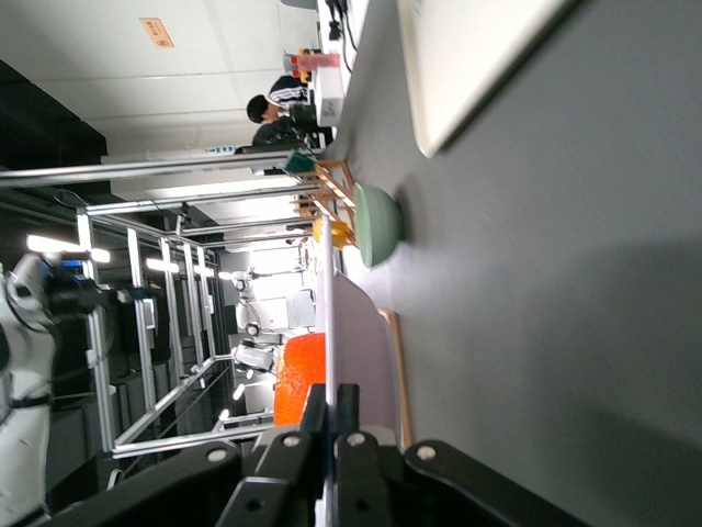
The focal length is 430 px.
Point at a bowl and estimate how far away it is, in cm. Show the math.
Pixel: (378, 216)
Endpoints: (378, 188), (380, 262)
Apparent size = √((380 - 378)² + (262 - 188)²) = 74 px
Physical size ≈ 10.8 cm
Distance from the camera = focal length · physical size / apparent size = 430 · 10.8 / 74 = 62.8 cm
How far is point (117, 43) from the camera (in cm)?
359.4
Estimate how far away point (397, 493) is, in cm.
10.8
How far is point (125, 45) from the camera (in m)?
3.636
